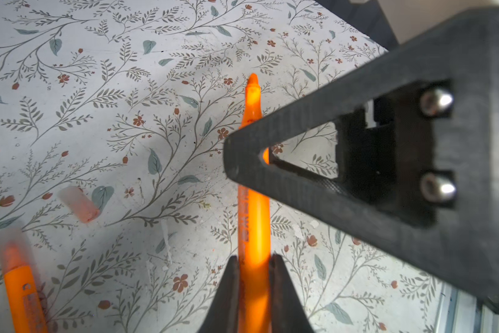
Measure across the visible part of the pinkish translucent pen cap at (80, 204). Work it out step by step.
Actual span ≈ 4.1 cm
Opposite edges: (64, 188), (94, 218)
Span in the image = √((94 − 64)² + (218 − 188)²) = 42 px
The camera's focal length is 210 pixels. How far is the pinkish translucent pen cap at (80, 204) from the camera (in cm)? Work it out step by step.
Distance = focal length × actual span ÷ span in the image = 210 × 4.1 ÷ 42 = 20.5 cm
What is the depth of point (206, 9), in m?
0.39
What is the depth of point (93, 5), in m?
0.34
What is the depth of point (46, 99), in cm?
24.9
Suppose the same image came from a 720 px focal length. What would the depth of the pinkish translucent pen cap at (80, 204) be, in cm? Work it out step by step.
Distance = focal length × actual span ÷ span in the image = 720 × 4.1 ÷ 42 = 70.3 cm
